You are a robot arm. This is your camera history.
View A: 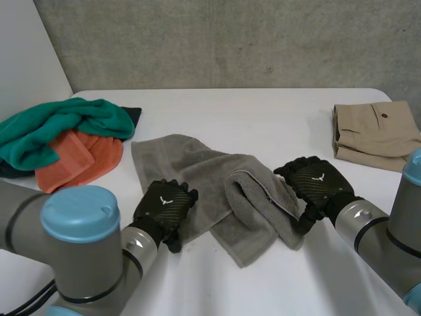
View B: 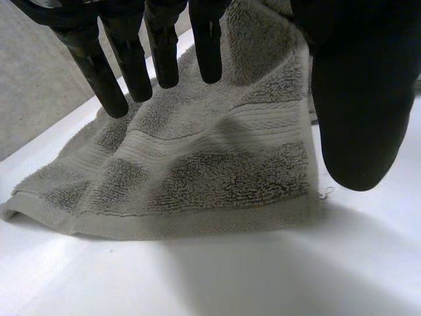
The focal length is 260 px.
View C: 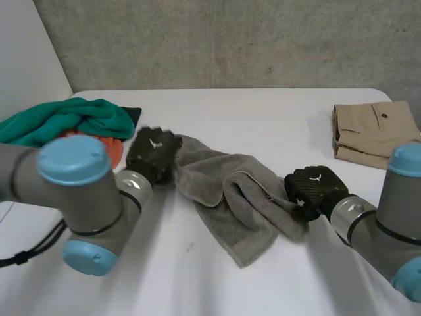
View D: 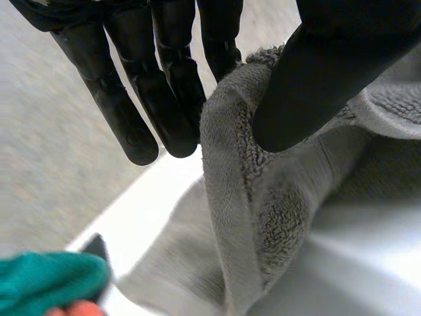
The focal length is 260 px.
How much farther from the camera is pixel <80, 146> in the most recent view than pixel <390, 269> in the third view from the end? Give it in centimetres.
43.8 cm.

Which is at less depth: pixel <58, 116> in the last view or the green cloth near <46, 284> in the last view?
The green cloth near <46, 284> in the last view.

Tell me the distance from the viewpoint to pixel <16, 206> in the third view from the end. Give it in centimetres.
24.0 cm.

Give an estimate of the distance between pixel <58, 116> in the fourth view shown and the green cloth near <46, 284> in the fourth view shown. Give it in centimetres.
40.8 cm.

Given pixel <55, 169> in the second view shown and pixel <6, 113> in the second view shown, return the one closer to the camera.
Pixel <55, 169> in the second view shown.

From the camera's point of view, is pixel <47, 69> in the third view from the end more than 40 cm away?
Yes.

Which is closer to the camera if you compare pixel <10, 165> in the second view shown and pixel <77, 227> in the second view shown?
Pixel <77, 227> in the second view shown.

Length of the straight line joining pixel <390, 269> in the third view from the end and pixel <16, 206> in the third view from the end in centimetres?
29.6 cm.

